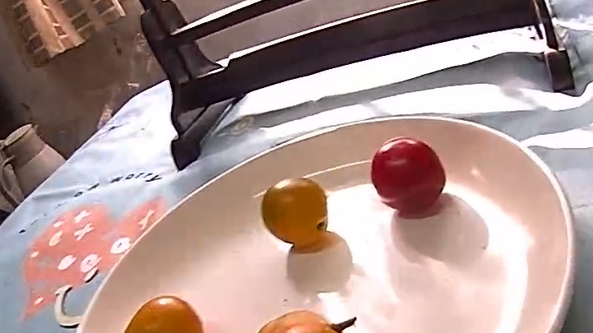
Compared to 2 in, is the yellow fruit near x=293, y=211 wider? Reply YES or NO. NO
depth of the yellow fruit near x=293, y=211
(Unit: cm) Approximately 26.8 cm
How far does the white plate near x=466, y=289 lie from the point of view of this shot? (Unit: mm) Approximately 213 mm
